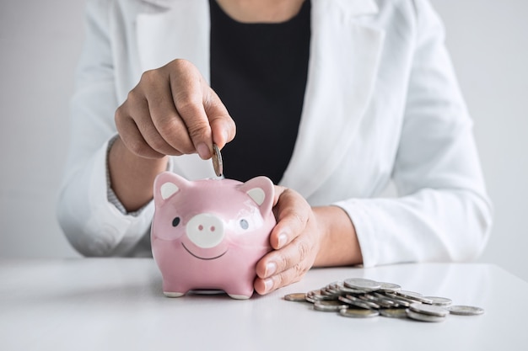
<question>Depth reading at point (344, 301) (centimetres)? Roughly is fine. Don't use digits.</question>
<answer>Sixty-one centimetres</answer>
<question>So how far away from us is the coin held in fingers located at (217, 161) in this picture (centimetres)? Roughly is fine. Don't use digits.</question>
<answer>Sixty-three centimetres</answer>
<question>How far off is the silver coin located at (428, 310) from whoever took this picture (centimetres)? Roughly is fine. Don't use digits.</question>
<answer>Fifty-nine centimetres</answer>
<question>The pink piggy bank located at (210, 232) — depth (centimetres)? Roughly is fine. Don't use digits.</question>
<answer>Sixty-one centimetres</answer>
<question>What depth does the camera see the pile of coin located at (380, 301) at (centimetres)? Roughly is fine. Don't use digits.</question>
<answer>Sixty-one centimetres</answer>
<question>What's the depth of point (180, 103) in this frame (centimetres)? Roughly is fine. Don't use digits.</question>
<answer>Sixty-three centimetres</answer>
<question>What's the depth of point (279, 255) in this frame (centimetres)? Roughly is fine. Don't use digits.</question>
<answer>Sixty-three centimetres</answer>
<question>the camera and point (191, 187) more than 30 centimetres apart?</question>
<answer>Yes</answer>
